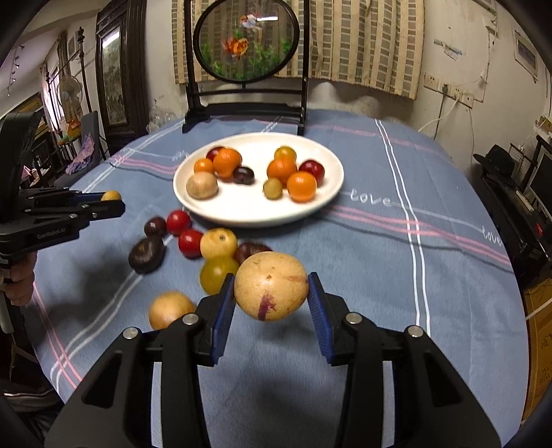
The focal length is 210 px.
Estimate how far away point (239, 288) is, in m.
0.10
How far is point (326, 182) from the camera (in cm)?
30.6
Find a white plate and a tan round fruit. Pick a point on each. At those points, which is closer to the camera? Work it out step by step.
White plate: at (238, 206), depth ≈ 28.2 cm
Tan round fruit: at (271, 283), depth ≈ 10.0 cm
Depths: 10.0 < 28.2
Answer: tan round fruit
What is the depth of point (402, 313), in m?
0.17
